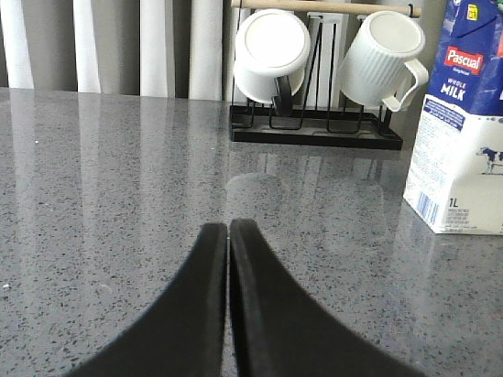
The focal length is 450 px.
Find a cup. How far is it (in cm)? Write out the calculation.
Pixel: (388, 41)
Edge pixels: (367, 105), (411, 19)
Apparent span = √((411 − 367)² + (105 − 19)²) = 97 px
True span ≈ 11.6 cm
Distance = focal length × true span / apparent span = 450 × 11.6 / 97 = 53.8 cm
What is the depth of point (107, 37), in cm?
74.1
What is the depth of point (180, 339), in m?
0.066
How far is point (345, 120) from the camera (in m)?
0.689
